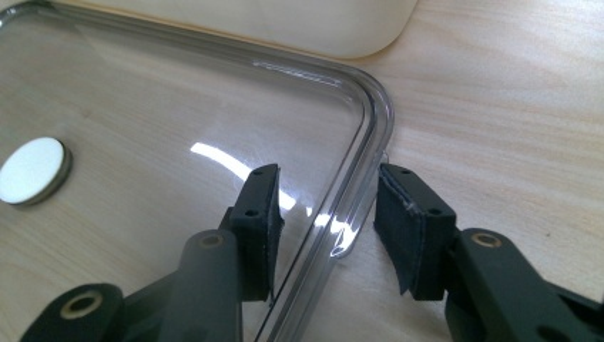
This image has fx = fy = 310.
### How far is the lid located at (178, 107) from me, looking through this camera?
Somewhere near 154mm.

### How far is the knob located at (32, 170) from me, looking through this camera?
Somewhere near 147mm.

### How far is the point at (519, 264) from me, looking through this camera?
Somewhere near 60mm.

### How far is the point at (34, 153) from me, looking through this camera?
Somewhere near 152mm.

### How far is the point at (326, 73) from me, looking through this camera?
Somewhere near 144mm.

